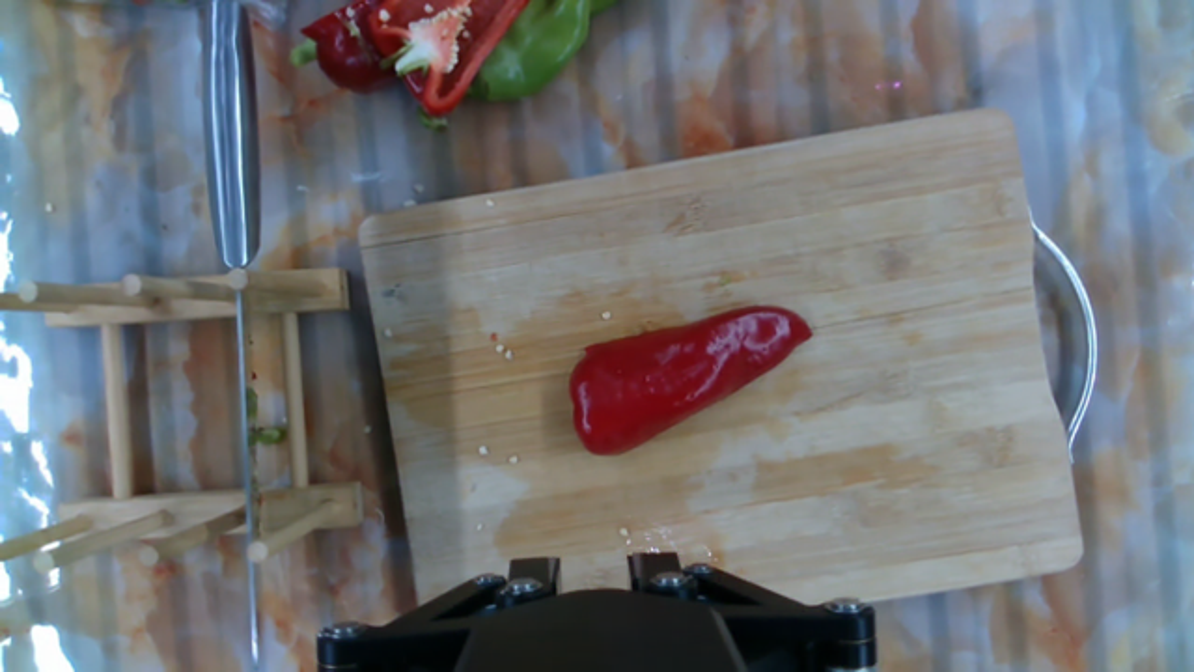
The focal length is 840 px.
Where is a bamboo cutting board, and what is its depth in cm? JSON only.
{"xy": [859, 223], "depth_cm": 42.8}
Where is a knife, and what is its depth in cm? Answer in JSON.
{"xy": [232, 129], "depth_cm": 36.3}
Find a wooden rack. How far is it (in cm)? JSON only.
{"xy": [187, 411], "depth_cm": 45.8}
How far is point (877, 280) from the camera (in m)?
0.428
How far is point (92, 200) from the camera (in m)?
0.460
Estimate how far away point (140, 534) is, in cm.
42.7
